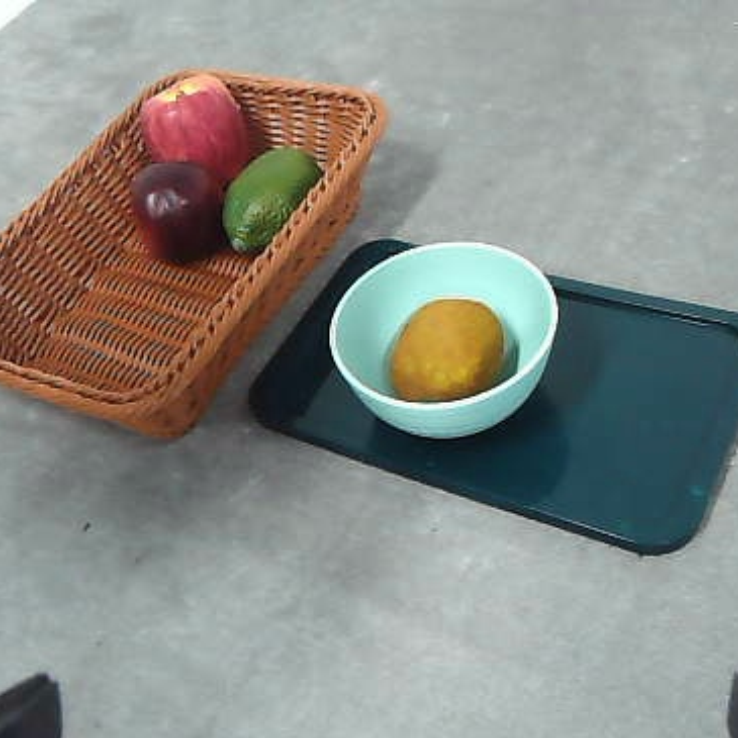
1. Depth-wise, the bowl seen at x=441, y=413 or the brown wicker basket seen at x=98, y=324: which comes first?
the bowl
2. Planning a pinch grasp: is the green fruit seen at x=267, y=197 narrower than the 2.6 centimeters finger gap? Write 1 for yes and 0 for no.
0
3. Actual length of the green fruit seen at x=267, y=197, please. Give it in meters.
0.075 meters
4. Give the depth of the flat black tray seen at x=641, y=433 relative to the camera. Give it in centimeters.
47.9 centimeters
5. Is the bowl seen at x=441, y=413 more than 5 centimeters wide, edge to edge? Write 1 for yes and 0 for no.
1
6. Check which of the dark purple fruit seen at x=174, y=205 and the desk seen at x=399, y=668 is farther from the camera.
the dark purple fruit
